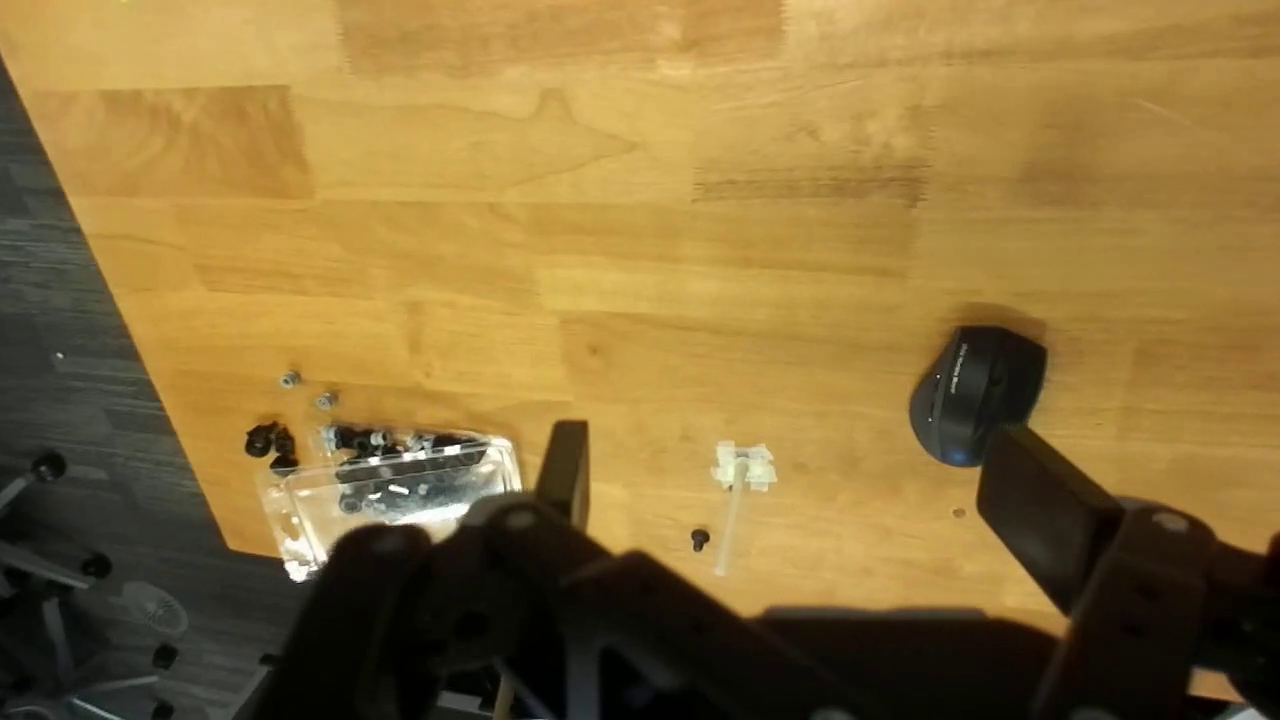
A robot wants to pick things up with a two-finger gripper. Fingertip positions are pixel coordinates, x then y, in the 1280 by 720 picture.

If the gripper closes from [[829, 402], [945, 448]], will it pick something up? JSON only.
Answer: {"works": false, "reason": "finger_hits_object"}

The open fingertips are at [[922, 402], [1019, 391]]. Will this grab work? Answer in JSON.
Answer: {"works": false, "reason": "too_narrow"}

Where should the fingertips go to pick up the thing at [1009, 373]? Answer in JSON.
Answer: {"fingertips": [[896, 403], [1048, 390]]}

